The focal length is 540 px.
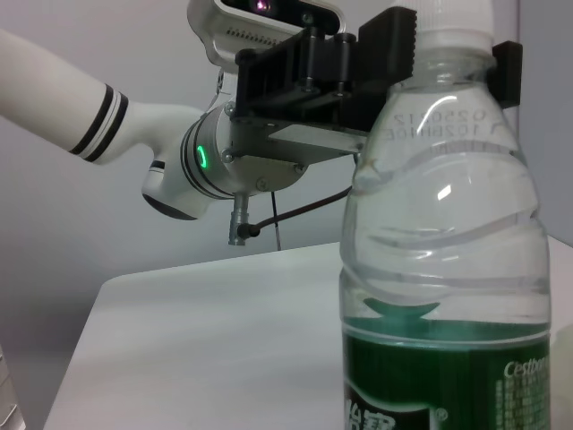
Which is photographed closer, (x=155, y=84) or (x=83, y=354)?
(x=83, y=354)

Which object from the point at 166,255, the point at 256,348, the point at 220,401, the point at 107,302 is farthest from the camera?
the point at 166,255

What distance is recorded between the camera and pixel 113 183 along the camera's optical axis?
0.72 m

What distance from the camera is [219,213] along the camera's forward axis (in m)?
0.76

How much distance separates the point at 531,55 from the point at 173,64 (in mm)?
476

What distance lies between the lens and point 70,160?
70.4cm

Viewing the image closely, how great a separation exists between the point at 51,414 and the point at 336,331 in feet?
0.87

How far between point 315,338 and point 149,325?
18.6 cm

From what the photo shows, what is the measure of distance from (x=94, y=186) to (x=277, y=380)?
1.280 ft

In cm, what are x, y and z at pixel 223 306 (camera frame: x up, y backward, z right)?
(-10.3, -61.8, -7.9)

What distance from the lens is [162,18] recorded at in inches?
27.77

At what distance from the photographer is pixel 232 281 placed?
0.68 meters

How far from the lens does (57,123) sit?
0.30 meters

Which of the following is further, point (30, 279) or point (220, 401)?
point (30, 279)

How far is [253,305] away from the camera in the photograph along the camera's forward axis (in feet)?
2.02

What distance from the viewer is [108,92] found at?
0.31 m

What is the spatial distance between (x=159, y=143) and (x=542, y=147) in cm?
58.4

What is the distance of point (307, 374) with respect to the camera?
479mm

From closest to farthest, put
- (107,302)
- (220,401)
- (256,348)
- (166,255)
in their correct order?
(220,401) → (256,348) → (107,302) → (166,255)

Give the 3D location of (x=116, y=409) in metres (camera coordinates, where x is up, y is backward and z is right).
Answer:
(-0.162, -0.458, -0.147)

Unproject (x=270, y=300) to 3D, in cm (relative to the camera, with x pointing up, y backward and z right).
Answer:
(-9.7, -62.2, -2.5)

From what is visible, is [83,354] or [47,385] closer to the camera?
[83,354]

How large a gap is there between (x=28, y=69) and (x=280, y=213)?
20.78 inches
